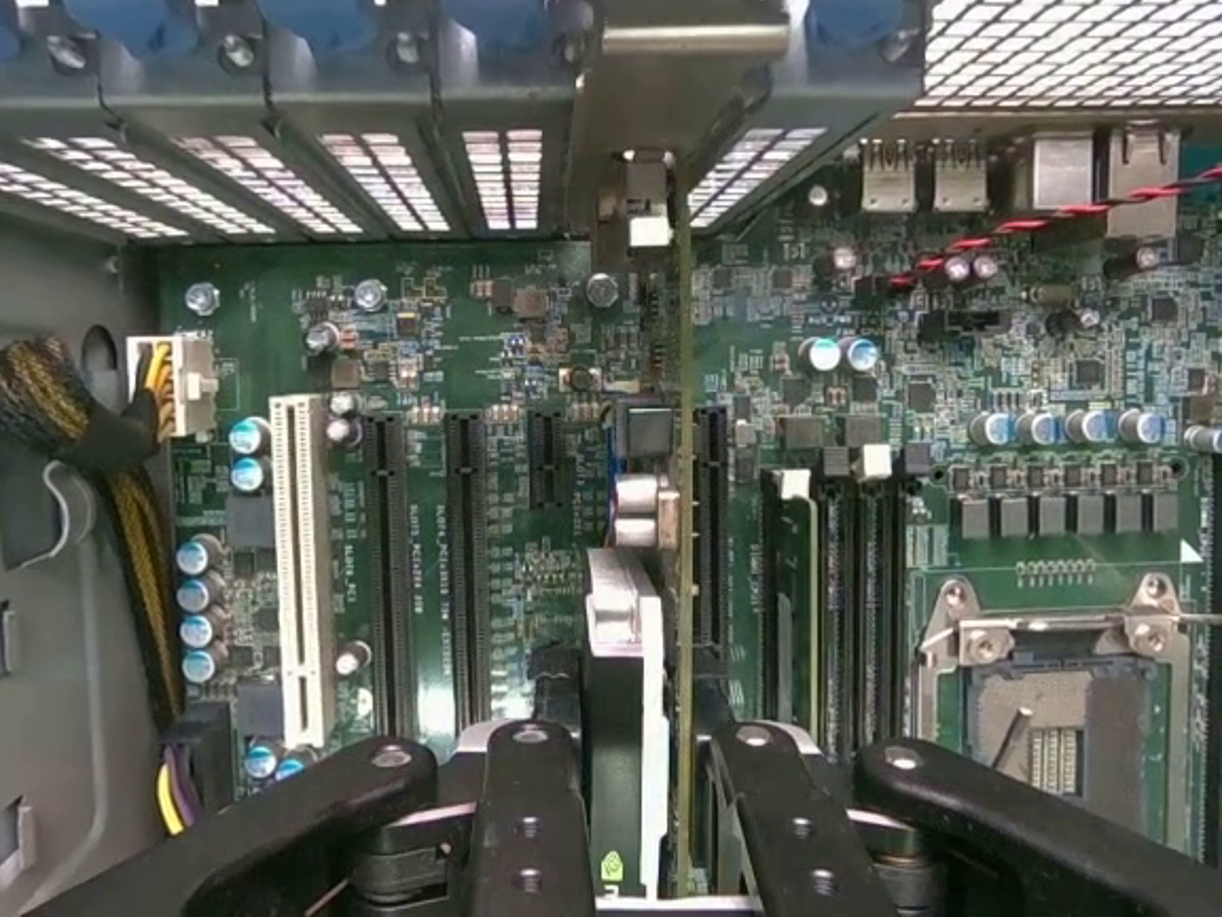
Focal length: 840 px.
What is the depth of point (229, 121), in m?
0.109
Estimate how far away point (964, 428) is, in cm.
21.9
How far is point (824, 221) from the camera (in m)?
0.213
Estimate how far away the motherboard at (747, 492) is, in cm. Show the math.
Real size ≈ 27.4 cm
Edges: (173, 459), (1207, 520)
Apparent size = √((1207 − 173)² + (520 − 459)²) = 1036 px
Distance from the camera = focal length × real size ÷ apparent size = 840 × 27.4 ÷ 1036 = 22.2 cm
